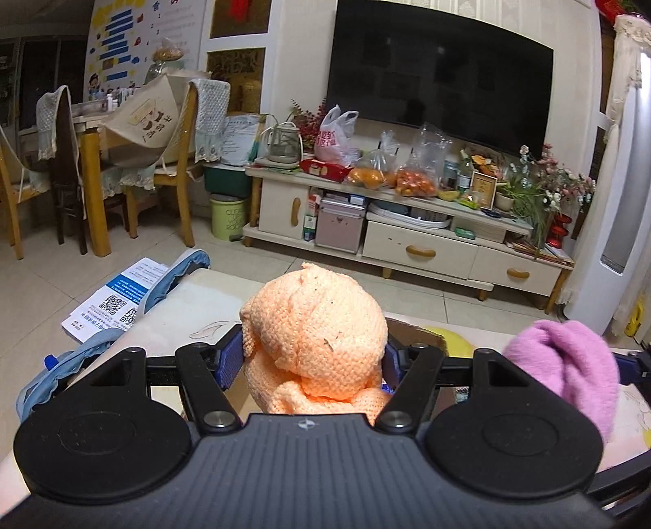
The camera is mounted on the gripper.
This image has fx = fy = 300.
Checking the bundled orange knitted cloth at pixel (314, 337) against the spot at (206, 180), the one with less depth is the bundled orange knitted cloth at pixel (314, 337).
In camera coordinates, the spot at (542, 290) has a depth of 1.105 m.
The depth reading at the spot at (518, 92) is 0.905 m.
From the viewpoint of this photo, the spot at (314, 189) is 1.188 m away.
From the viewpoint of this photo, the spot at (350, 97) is 1.119 m away.
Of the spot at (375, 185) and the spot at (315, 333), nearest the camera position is the spot at (315, 333).
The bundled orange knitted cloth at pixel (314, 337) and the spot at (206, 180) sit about 1.484 m from each other.
